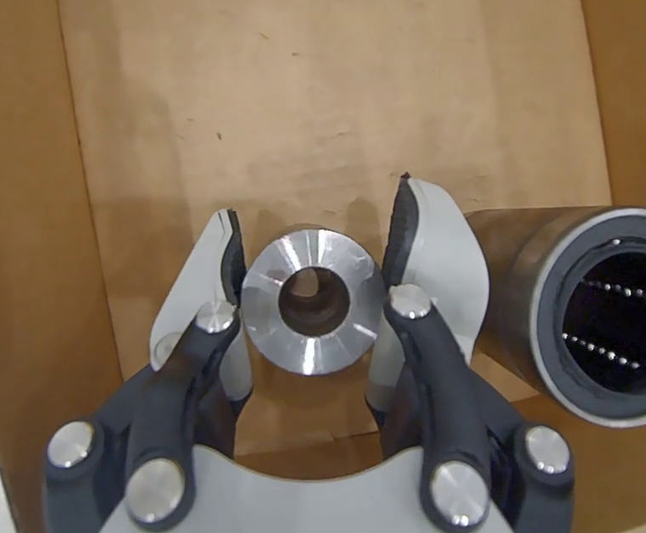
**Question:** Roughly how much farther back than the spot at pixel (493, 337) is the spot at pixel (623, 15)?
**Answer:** 2.1 cm.

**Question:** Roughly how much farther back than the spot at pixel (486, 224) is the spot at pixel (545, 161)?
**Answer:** 2.4 cm.

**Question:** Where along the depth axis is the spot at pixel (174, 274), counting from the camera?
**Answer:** 15.1 cm.

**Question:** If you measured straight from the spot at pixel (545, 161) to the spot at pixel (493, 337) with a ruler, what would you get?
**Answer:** 8.6 cm.

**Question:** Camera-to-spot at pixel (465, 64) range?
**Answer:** 14.7 cm.

